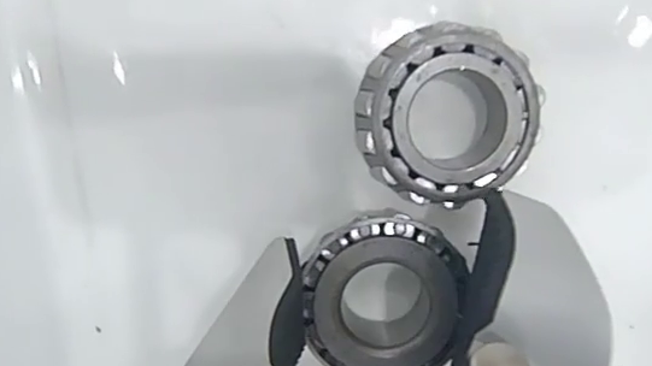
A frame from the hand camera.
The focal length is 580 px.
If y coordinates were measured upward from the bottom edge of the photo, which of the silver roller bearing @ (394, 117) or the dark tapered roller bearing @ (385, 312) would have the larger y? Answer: The silver roller bearing.
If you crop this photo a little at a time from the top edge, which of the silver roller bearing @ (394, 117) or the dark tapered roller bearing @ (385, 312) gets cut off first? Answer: The silver roller bearing.
